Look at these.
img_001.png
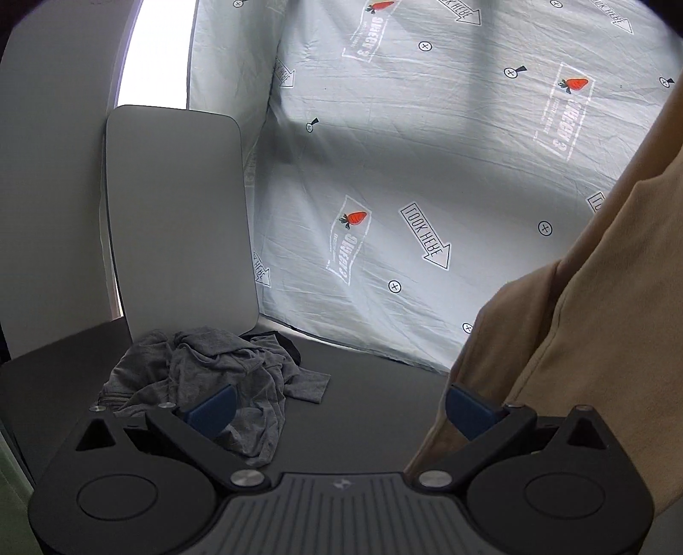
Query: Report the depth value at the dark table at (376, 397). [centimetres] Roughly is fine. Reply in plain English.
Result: It's roughly 65 centimeters from the lens.
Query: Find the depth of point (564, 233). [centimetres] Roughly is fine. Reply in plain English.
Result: 49 centimeters or so.
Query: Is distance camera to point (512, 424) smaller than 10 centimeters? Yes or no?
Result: Yes
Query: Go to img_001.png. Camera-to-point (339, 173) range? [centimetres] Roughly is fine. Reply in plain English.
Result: Point (339, 173) sits about 69 centimeters away.
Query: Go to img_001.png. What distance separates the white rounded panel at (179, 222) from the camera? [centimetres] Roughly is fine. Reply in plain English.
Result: Close to 62 centimeters.
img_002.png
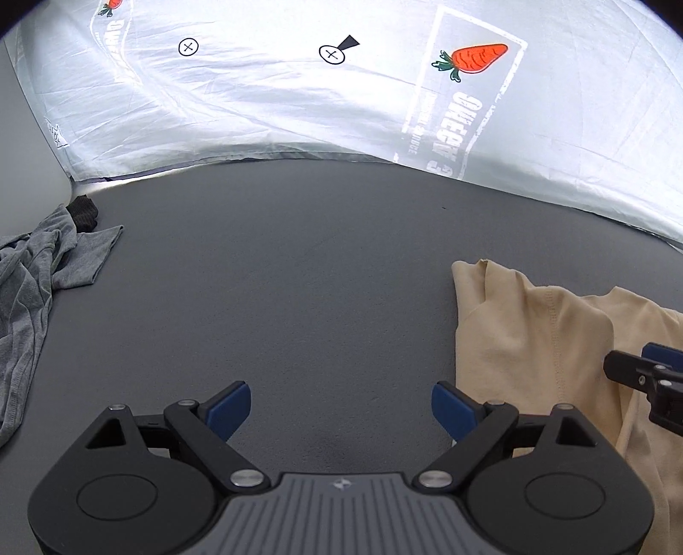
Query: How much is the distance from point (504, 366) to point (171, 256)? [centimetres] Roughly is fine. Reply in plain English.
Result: They're about 31 centimeters apart.
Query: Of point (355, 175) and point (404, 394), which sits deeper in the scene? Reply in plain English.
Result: Point (355, 175), by depth.
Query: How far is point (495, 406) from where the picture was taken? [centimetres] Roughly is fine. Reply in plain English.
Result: It's roughly 9 centimeters from the lens.
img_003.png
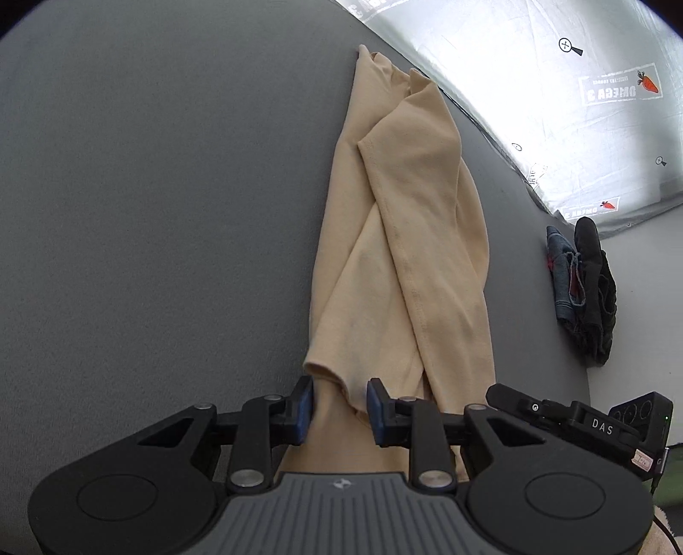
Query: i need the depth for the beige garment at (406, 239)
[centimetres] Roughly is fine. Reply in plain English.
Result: Close to 22 centimeters.
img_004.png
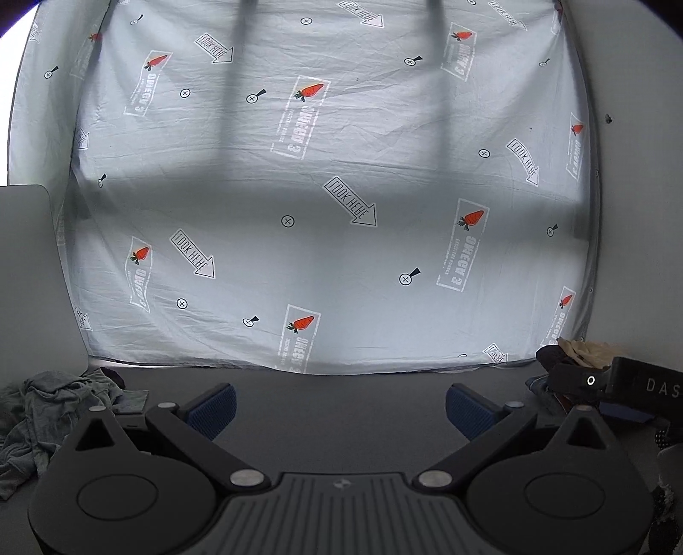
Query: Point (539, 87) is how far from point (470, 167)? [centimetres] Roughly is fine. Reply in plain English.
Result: I get 41 centimeters.
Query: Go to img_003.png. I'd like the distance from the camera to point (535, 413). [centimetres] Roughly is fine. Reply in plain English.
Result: It's 20 centimeters away.
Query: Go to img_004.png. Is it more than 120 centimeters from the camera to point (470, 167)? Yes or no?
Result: No
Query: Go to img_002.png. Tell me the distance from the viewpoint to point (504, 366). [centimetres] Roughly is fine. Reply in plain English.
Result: It's 18 centimeters away.
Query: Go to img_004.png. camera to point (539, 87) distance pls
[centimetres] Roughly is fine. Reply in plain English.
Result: 63 centimeters, roughly.
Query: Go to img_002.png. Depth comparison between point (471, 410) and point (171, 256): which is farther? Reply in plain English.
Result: That would be point (171, 256).
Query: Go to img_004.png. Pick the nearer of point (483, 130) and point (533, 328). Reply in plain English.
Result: Point (483, 130) is in front.
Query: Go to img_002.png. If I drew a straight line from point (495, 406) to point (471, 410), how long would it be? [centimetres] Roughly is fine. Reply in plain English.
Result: The distance is about 1 centimeter.
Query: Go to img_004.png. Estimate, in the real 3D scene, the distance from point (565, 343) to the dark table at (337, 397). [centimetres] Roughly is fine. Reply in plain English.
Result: Close to 61 centimeters.
